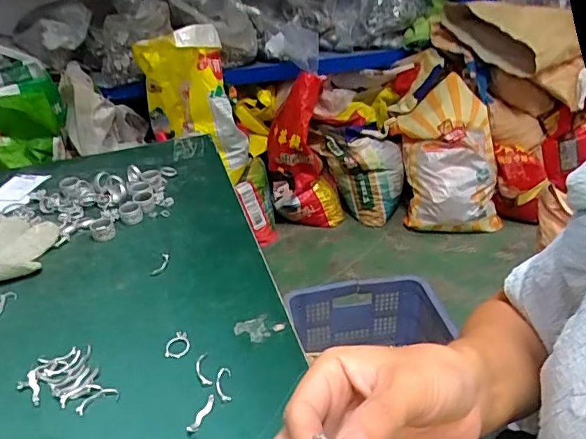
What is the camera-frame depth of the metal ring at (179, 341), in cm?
44.6
